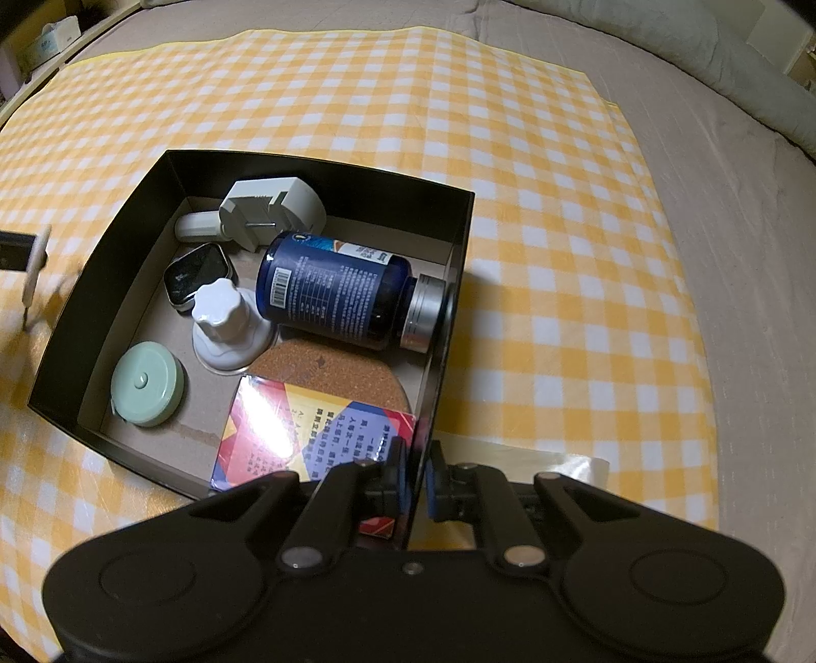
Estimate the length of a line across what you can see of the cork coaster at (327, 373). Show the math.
Physical span ≈ 8.1 cm
Edge pixels: (261, 355), (402, 386)
Span in pixels = √((402 - 261)² + (386 - 355)²) = 144 px
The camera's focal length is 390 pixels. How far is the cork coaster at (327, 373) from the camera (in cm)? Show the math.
Distance from the camera = focal length · physical span / span in pixels = 390 · 8.1 / 144 = 21.9 cm
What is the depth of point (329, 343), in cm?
21.0
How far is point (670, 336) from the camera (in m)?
0.274
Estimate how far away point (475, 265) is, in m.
0.272
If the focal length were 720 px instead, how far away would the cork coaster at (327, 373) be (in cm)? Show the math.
Distance from the camera = focal length · physical span / span in pixels = 720 · 8.1 / 144 = 40.5 cm
